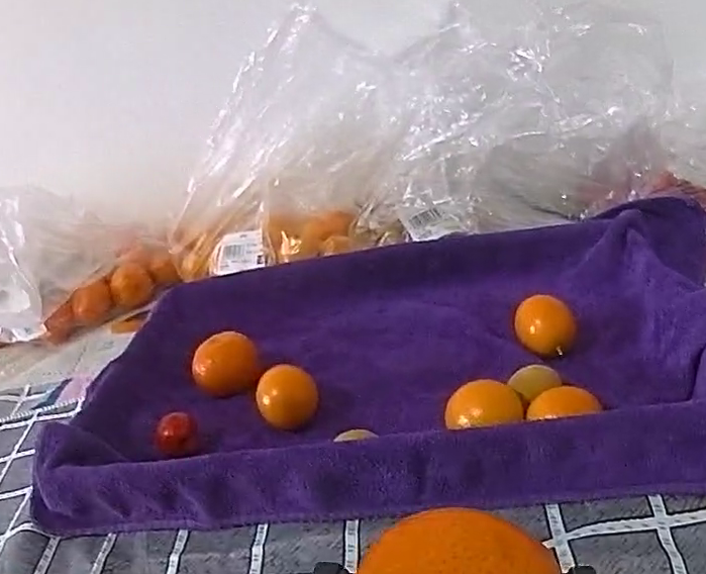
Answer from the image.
For this image, determine the depth of pixel (489, 15). (Unit: centimeters) Leave out the unit.
50
For this image, determine the depth of the purple towel tray at (403, 478). (Unit: centimeters) Leave out the unit.
24
For this image, determine the depth of pixel (91, 498). (Unit: centimeters) Leave out the unit.
27
For this image, determine the depth of pixel (671, 90). (Unit: centimeters) Leave out the unit.
36
For this image, determine the depth of pixel (24, 308). (Unit: centimeters) Leave out the unit.
47
For this image, determine the depth of pixel (327, 25). (Unit: centimeters) Leave out the unit.
44
